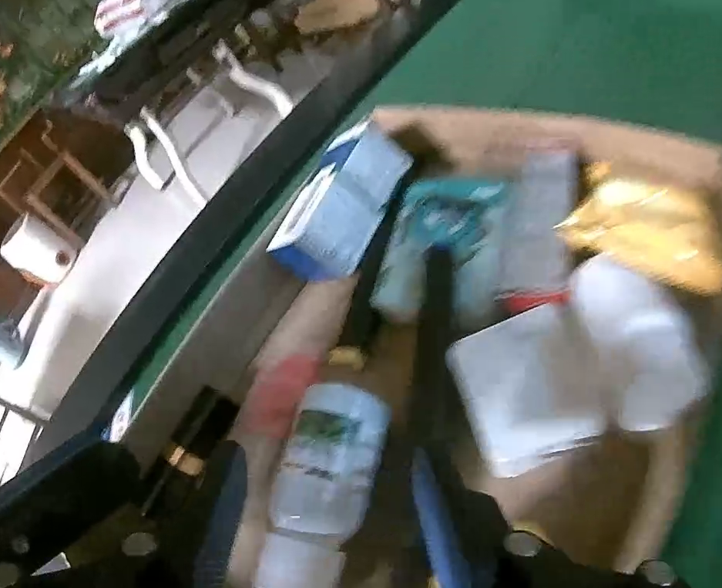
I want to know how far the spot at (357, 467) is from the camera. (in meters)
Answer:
~0.153 m
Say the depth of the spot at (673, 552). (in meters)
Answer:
~0.114 m
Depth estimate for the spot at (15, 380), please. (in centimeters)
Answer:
~171.3 cm
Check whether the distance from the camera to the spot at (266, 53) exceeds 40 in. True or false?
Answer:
true
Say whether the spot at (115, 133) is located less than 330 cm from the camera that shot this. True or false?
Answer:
true
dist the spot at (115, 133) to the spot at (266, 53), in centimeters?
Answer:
~93.1 cm
